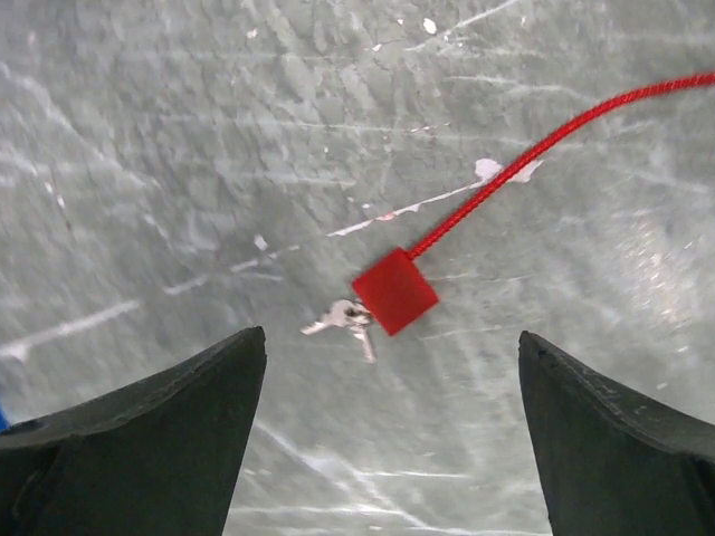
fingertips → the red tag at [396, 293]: 9.6 cm
